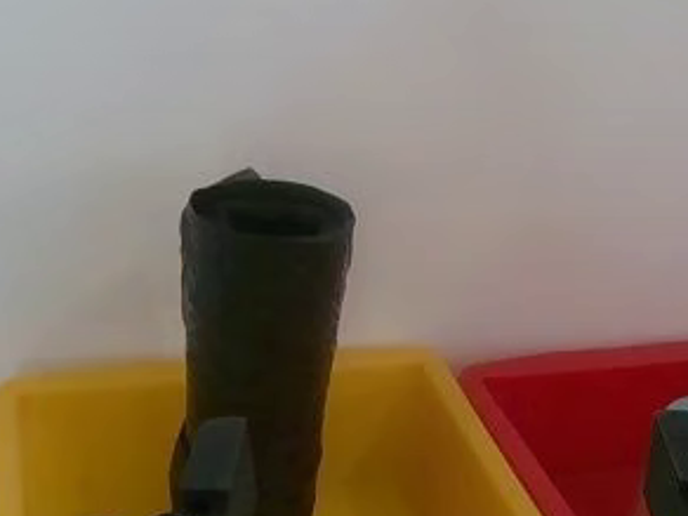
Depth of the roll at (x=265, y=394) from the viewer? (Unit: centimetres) 30.3
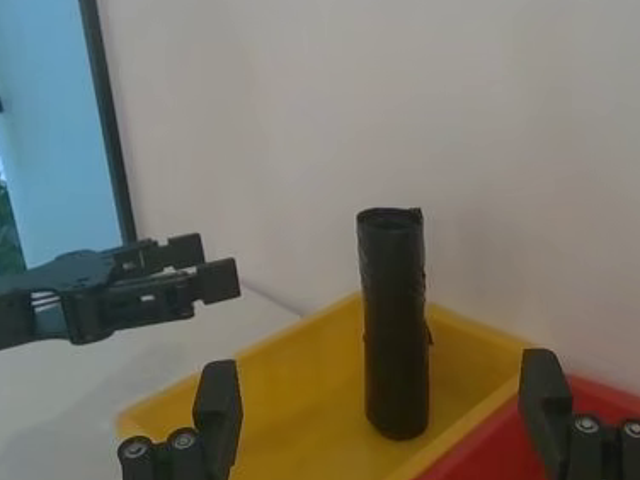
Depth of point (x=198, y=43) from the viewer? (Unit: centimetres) 68.1
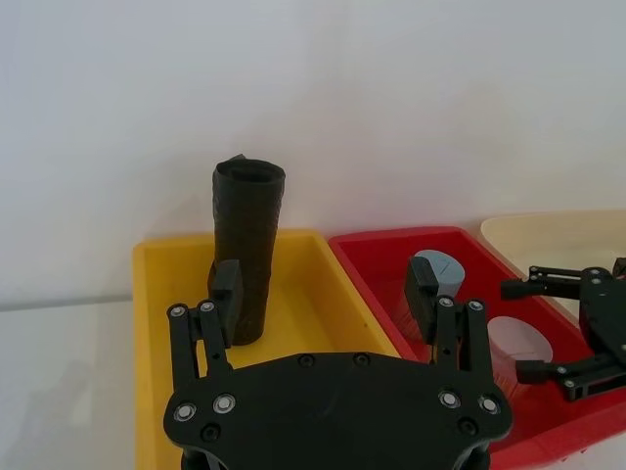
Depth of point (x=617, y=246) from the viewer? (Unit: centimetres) 64.4
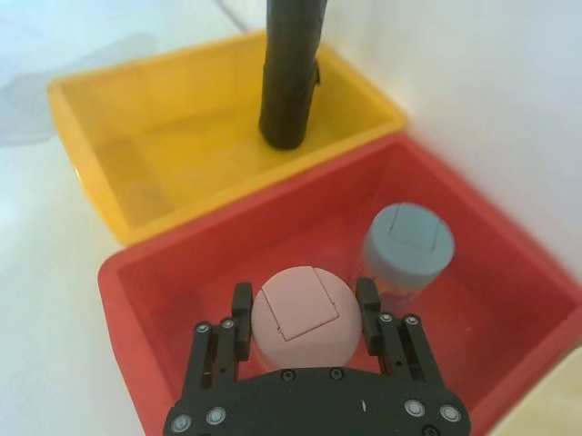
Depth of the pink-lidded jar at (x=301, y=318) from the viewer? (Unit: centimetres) 15.6
